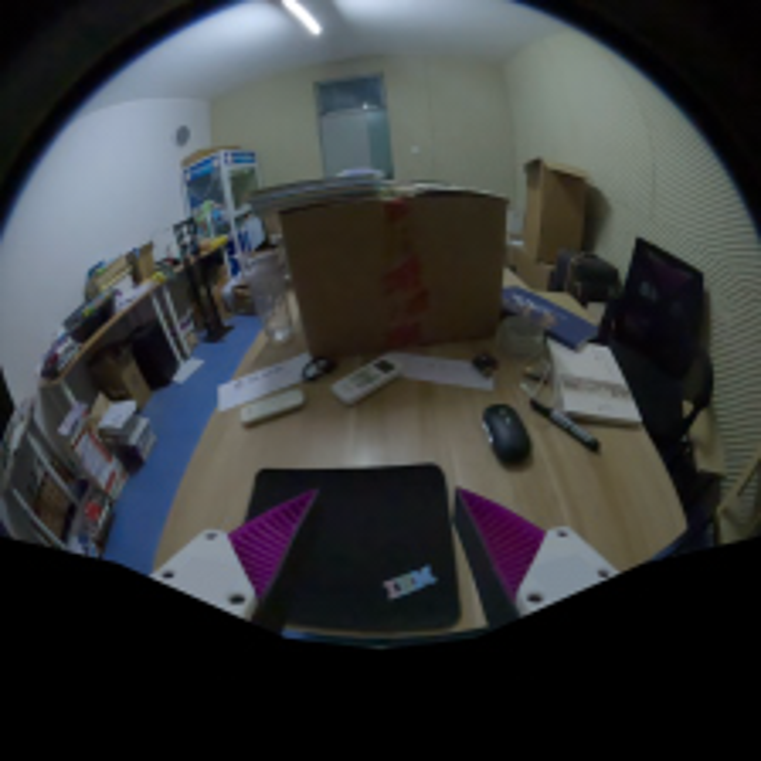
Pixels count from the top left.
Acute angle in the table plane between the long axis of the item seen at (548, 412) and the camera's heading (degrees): 32
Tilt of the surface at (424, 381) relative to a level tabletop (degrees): 0
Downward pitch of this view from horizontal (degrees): 38
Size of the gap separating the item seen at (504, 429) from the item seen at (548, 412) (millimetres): 61
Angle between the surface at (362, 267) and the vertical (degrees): 0
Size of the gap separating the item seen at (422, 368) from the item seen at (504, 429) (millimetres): 85
